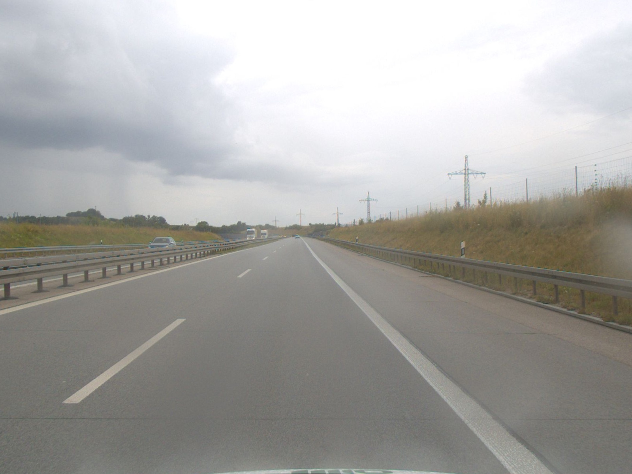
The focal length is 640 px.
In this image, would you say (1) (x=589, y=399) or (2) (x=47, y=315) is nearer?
(1) (x=589, y=399)

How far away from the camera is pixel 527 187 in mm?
29547

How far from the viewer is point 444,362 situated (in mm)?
7809

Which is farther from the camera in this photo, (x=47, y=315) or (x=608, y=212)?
(x=608, y=212)

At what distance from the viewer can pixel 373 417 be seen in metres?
5.48

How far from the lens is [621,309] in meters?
11.8

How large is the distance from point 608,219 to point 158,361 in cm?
1545

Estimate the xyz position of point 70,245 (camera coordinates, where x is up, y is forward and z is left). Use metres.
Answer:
(-0.82, 61.54, 23.77)

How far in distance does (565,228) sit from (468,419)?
1756cm

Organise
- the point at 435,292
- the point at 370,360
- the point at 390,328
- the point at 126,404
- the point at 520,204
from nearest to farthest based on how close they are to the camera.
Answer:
the point at 126,404
the point at 370,360
the point at 390,328
the point at 435,292
the point at 520,204

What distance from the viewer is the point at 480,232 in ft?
101

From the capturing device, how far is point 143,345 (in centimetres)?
882

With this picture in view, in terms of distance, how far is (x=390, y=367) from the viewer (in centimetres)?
745

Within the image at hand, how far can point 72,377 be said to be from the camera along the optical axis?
682 centimetres

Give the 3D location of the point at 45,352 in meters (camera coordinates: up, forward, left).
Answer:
(-1.44, 8.33, 3.55)

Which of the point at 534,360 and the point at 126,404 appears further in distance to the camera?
the point at 534,360

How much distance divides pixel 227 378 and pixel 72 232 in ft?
221

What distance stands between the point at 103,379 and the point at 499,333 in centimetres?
630

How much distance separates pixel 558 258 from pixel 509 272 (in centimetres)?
231

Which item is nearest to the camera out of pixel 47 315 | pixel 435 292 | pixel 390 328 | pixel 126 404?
pixel 126 404

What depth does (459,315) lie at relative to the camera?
12606 millimetres

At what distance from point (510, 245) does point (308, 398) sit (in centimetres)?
1957

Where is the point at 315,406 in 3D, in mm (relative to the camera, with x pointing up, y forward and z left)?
(-1451, 5747, 8)
